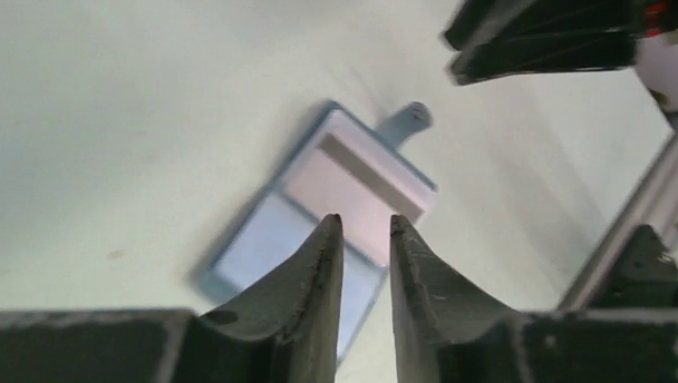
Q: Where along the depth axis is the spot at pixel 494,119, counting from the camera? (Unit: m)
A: Approx. 0.409 meters
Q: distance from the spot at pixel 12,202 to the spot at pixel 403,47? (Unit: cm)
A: Approx. 28.1 centimeters
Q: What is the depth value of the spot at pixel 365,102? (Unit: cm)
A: Approx. 35.7 centimeters
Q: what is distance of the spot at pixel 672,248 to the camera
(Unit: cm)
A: Approx. 47.4 centimeters
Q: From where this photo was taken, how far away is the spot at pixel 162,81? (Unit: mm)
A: Approx. 298 millimeters
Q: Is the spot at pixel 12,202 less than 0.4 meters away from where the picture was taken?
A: Yes
